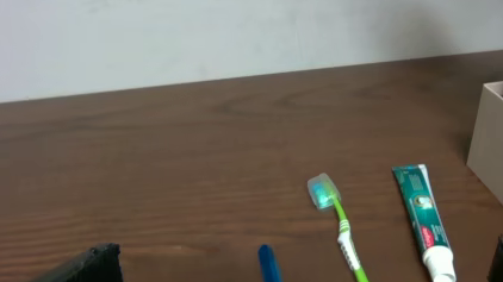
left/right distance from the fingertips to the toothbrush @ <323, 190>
2.3 cm right
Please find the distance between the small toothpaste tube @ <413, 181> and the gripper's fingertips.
28.2 cm
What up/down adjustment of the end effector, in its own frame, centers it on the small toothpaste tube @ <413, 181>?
13.2 cm down
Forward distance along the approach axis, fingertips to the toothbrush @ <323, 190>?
22.8 cm
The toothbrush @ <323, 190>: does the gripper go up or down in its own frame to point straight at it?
down
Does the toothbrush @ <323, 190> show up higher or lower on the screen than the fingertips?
higher
